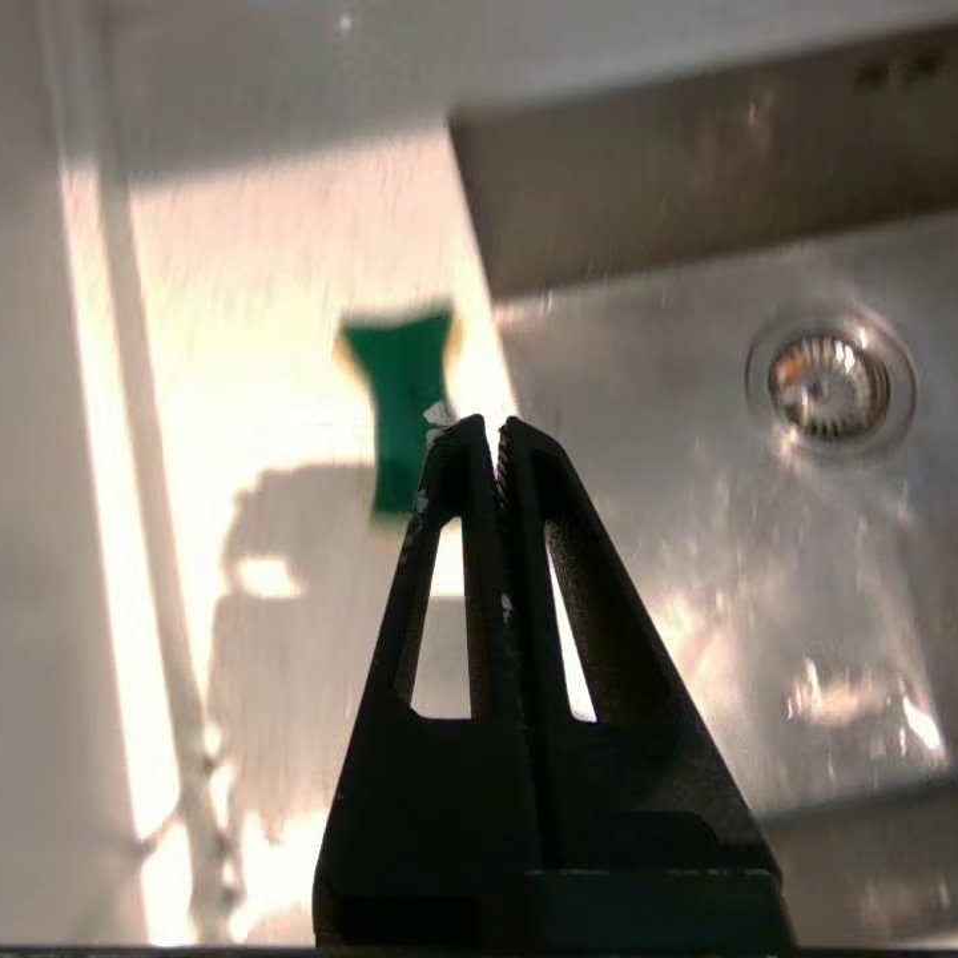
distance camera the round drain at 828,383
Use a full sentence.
The z-distance from the camera to the round drain at 828,383 is 61.0 centimetres.
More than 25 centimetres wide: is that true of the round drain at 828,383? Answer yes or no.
no
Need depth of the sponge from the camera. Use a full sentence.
In this image, the depth of the sponge is roughly 38.0 centimetres.
